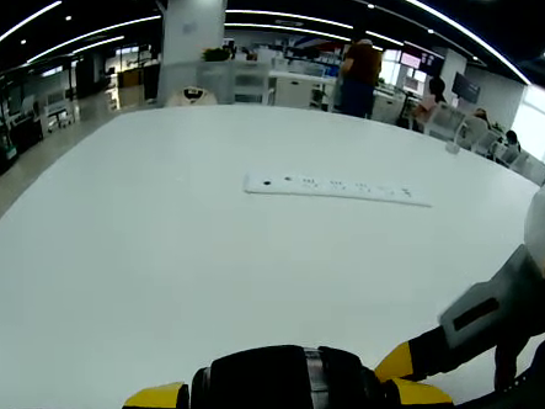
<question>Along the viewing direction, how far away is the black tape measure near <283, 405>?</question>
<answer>2.4 in from the camera.</answer>
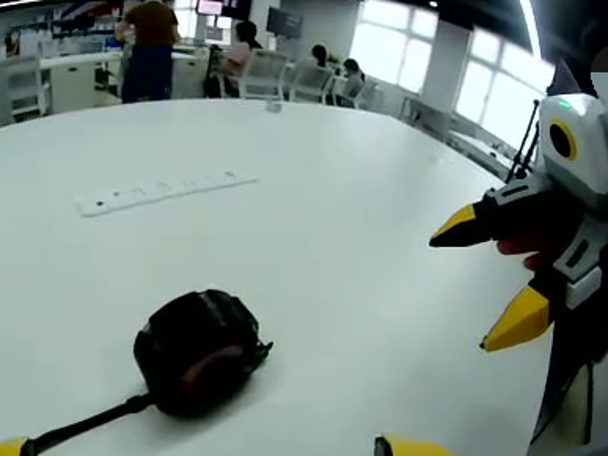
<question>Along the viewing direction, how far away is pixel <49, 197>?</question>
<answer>14.8 in from the camera.</answer>
